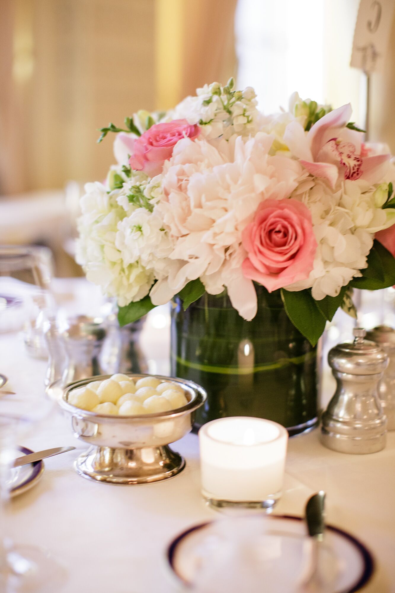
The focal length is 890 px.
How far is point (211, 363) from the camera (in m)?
0.785
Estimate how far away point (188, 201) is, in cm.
70.4
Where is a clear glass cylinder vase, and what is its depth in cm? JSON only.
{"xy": [246, 361], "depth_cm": 77.1}
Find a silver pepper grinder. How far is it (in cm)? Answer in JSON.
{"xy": [355, 398], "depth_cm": 76.0}
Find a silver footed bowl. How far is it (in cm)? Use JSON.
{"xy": [131, 438], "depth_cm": 68.4}
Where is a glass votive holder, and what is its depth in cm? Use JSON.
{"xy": [242, 462], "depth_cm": 65.0}
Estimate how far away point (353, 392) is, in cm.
76.1
